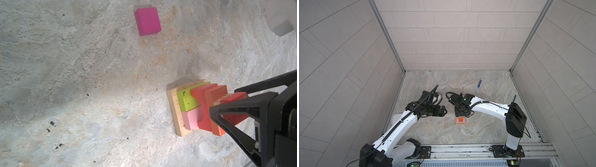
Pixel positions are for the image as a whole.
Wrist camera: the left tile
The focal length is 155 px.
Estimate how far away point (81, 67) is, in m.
0.20
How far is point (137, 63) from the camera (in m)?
0.23
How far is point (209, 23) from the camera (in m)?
0.29
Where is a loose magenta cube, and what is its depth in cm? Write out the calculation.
Pixel: (147, 21)
Opposite edges: (136, 23), (159, 18)
Apparent size = √((159 - 136)² + (23 - 18)²) = 24 px
Actual size ≈ 3.3 cm
Depth = focal length × actual size / apparent size = 155 × 3.3 / 24 = 21.3 cm
